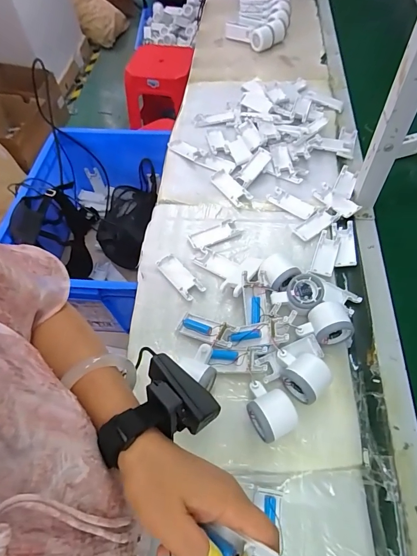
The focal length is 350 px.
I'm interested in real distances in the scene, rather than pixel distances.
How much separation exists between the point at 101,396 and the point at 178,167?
631mm

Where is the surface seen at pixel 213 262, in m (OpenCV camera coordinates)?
(0.009, -0.029, 0.672)

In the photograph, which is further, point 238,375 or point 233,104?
point 233,104

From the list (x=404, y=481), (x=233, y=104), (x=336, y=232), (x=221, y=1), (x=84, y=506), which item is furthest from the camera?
(x=221, y=1)

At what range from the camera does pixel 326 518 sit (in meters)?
0.440

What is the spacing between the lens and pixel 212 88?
3.324 feet

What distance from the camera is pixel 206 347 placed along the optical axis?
1.690ft

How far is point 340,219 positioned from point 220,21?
935mm

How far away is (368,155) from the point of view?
0.661m

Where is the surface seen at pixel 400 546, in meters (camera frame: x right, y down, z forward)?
(0.240, 0.336, 0.422)

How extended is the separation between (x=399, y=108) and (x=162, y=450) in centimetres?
61.8

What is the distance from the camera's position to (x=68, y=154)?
1.070 m

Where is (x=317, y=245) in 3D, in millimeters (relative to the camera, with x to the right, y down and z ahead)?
(210, -63, 682)

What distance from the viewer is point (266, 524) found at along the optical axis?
236 mm

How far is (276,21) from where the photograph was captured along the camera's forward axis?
1146mm

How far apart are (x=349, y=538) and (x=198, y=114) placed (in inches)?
36.32

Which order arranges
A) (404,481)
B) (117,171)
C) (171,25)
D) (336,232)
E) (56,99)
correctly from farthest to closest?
(56,99)
(171,25)
(117,171)
(336,232)
(404,481)

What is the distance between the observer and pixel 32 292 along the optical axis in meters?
0.307

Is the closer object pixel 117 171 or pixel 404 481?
pixel 404 481

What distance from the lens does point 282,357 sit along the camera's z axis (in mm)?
523

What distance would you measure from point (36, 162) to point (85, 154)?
15.6 cm

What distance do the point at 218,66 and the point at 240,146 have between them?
402 millimetres

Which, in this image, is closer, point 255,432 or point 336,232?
point 255,432
